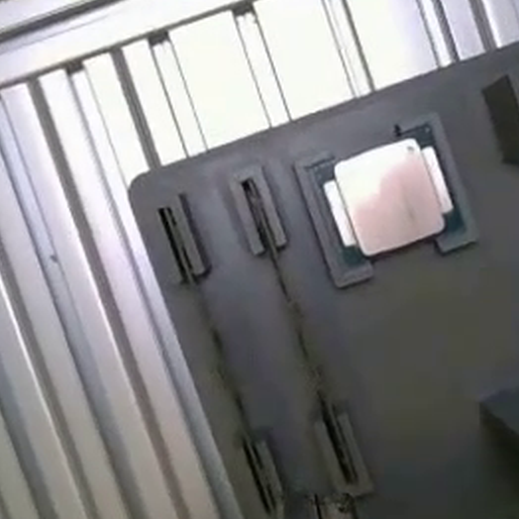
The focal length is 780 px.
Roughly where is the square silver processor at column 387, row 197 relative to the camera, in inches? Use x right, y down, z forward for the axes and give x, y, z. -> (2.2, -1.4, 12.9)
